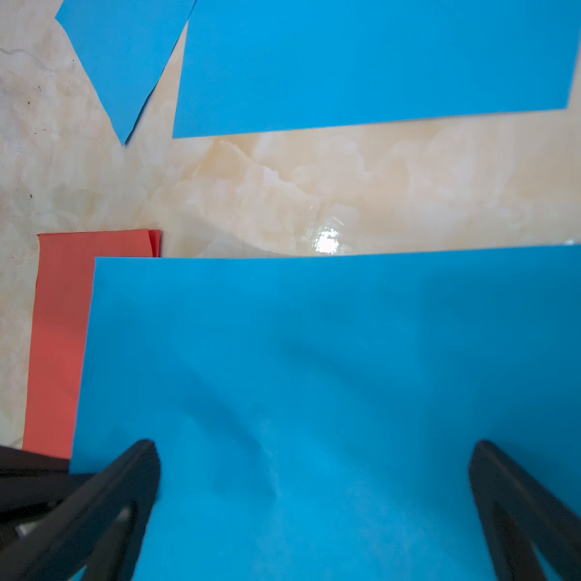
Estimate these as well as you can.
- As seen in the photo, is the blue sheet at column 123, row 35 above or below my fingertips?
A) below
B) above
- B
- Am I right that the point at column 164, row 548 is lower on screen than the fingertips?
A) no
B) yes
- B
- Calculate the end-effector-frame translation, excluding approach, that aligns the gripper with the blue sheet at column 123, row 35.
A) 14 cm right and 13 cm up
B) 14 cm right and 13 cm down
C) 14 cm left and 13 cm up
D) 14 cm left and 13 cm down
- C
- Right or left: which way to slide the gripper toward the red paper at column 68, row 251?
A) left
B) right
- A
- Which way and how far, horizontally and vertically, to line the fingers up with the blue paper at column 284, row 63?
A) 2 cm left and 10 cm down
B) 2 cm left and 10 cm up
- B
